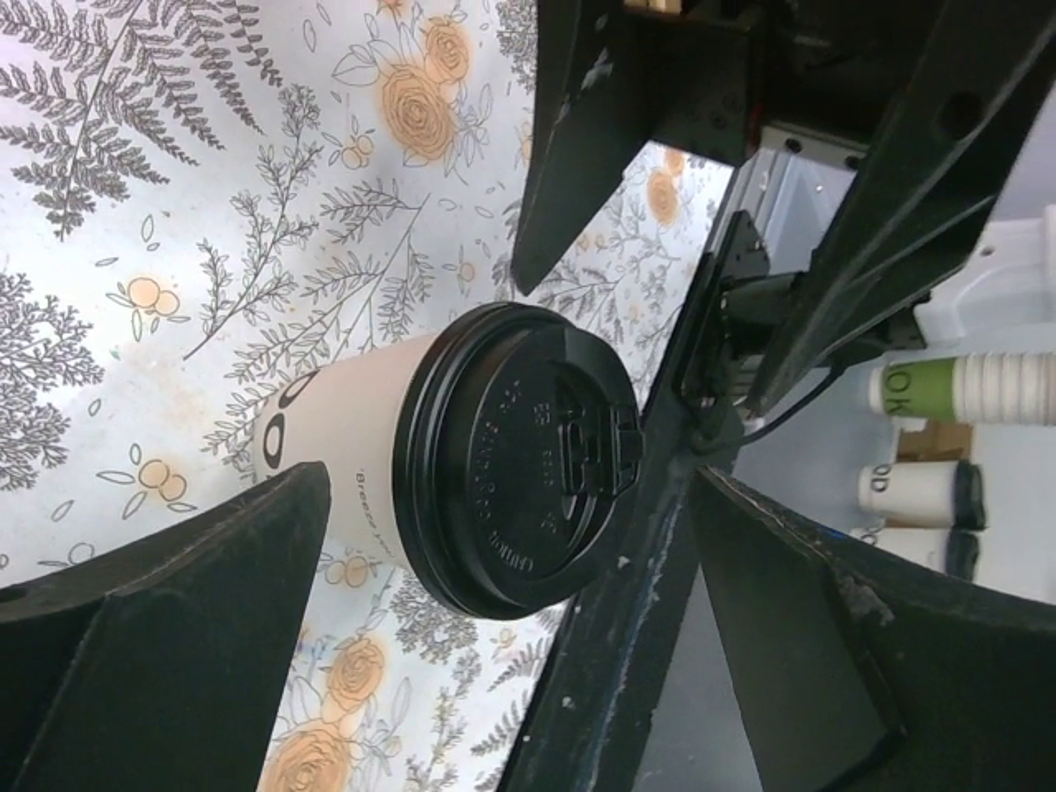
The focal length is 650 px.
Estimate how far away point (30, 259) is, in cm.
19.3
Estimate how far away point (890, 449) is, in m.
0.913
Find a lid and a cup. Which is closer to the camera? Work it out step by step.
Lid: pixel (518, 438), depth: about 17.0 cm
Cup: pixel (914, 494), depth: about 74.9 cm
Comparison: 17.0 < 74.9
Answer: lid
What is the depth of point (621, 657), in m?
0.413
